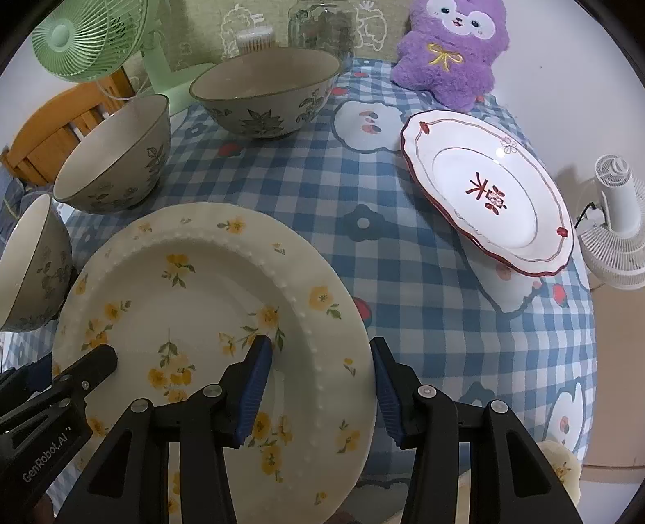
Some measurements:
1. Compute the depth of the spot at [260, 157] in camera coordinates.
Approx. 20.0 cm.
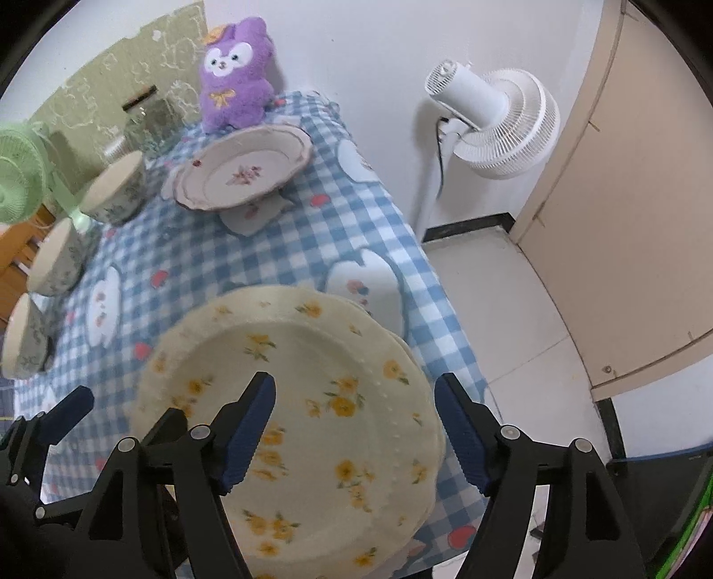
2. Compute the depth of the spot at [375, 206] in camera coordinates.
Approx. 26.7 cm.
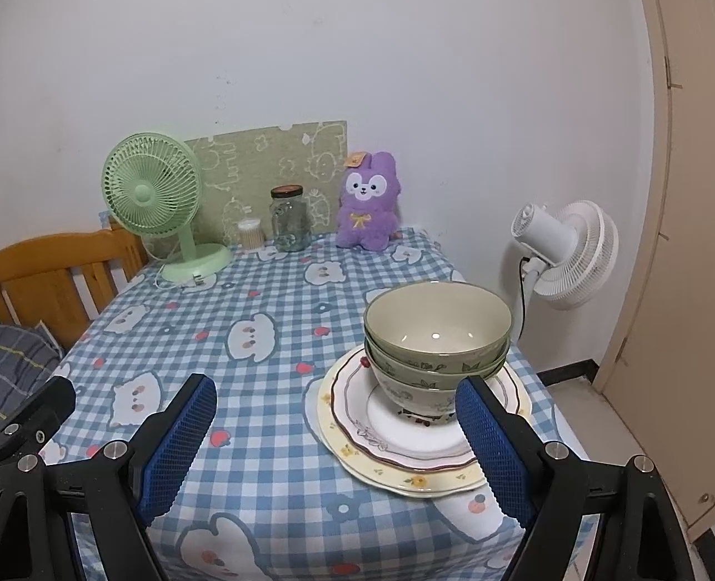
3. Compute the depth of the spot at [318, 359] in camera coordinates.
Approx. 43.2 cm.
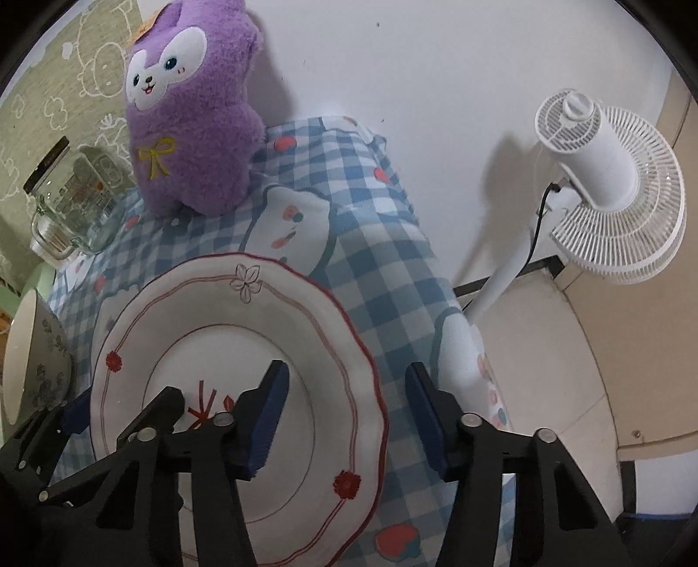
4. Compute the depth of the spot at [126, 365] in camera coordinates.
Approx. 12.1 cm.
